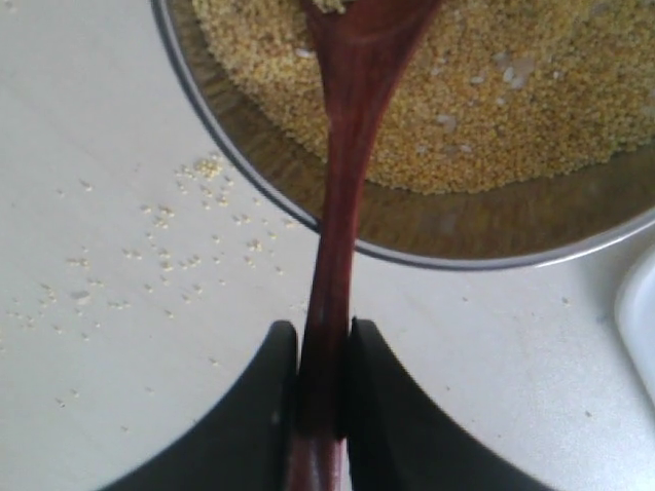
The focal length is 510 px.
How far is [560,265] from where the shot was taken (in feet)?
0.651

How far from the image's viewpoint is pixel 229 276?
7.74 inches

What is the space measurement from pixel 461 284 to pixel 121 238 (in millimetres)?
131

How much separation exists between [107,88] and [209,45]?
7.0 cm

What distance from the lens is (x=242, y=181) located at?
18.0 centimetres

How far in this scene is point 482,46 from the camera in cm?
12.7

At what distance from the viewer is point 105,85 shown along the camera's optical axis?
0.165 meters

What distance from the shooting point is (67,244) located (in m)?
0.189

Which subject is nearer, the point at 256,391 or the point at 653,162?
the point at 256,391

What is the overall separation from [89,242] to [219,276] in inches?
1.92

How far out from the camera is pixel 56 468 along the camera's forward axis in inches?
9.31

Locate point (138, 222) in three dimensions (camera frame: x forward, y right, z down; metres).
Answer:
(0.186, -0.069, -0.009)

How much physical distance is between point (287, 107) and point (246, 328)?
0.107 meters

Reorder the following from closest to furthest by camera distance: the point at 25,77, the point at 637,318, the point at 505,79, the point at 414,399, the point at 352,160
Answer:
the point at 414,399 → the point at 352,160 → the point at 505,79 → the point at 25,77 → the point at 637,318

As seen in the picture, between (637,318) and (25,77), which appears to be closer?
(25,77)

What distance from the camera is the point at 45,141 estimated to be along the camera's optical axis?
17.2 centimetres

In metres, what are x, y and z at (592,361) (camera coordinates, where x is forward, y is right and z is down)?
(0.219, 0.112, 0.049)

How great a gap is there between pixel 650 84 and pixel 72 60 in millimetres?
166

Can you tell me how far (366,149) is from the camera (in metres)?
0.110

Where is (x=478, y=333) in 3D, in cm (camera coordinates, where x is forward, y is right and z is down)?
(21.1, 6.2, 3.6)

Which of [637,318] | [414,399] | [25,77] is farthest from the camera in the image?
[637,318]

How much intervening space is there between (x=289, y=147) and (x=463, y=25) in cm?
5.3

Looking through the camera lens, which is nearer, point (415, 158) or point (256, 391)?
point (256, 391)
